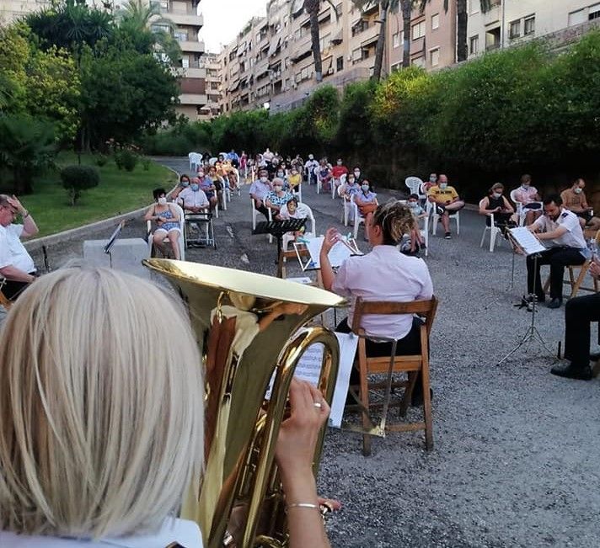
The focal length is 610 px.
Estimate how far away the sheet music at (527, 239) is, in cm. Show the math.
Edges: (516, 227), (537, 253)
Actual size ~ 32.9 cm
Size in the image = sqrt((537 - 516)**2 + (253 - 227)**2) = 33 px
Depth = focal length * actual size / size in the image = 610 * 32.9 / 33 = 608.2 cm
